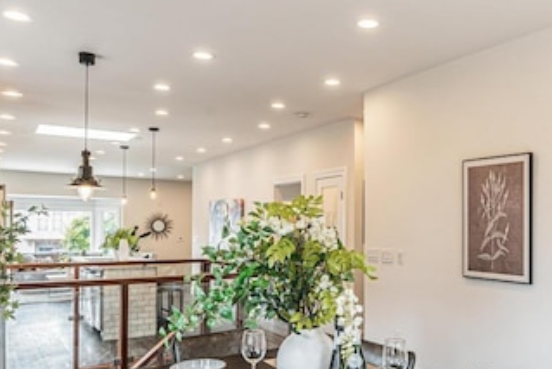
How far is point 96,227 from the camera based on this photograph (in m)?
15.0

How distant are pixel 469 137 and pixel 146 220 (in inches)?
457

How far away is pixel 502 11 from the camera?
3254 mm

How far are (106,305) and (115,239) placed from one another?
4.89 m

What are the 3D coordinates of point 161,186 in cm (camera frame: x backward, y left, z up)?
(-1474, 289, -10)

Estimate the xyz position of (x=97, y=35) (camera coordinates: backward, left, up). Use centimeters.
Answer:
(-421, 124, 105)

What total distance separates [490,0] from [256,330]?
244cm

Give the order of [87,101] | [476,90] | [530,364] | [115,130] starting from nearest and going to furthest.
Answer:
1. [530,364]
2. [476,90]
3. [87,101]
4. [115,130]

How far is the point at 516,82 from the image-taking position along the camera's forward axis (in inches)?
145

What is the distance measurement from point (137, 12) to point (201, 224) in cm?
794

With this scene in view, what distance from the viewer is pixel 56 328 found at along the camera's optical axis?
5.57m

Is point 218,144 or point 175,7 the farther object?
point 218,144

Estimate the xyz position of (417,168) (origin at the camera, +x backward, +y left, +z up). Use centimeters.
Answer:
(-459, -128, 14)

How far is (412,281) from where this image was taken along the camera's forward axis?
454 centimetres

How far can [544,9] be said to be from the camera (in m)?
3.18

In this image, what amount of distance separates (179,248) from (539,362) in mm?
12262

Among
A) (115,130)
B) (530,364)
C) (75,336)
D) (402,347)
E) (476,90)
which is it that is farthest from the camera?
(115,130)

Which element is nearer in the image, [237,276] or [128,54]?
[237,276]

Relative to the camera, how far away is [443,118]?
4.33 metres

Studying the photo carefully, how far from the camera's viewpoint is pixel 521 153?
11.7 ft

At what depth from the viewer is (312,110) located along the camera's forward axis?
627 cm

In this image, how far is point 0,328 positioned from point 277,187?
13.8 feet
